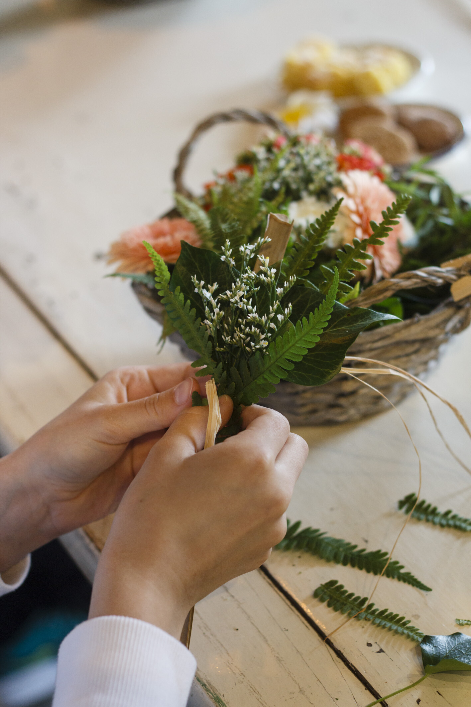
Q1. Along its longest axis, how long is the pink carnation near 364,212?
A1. 7.3 centimeters end to end.

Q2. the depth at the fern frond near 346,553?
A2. Roughly 44.5 centimeters from the viewpoint.

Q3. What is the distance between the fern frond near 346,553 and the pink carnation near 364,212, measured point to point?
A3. Just about 21.5 centimeters.

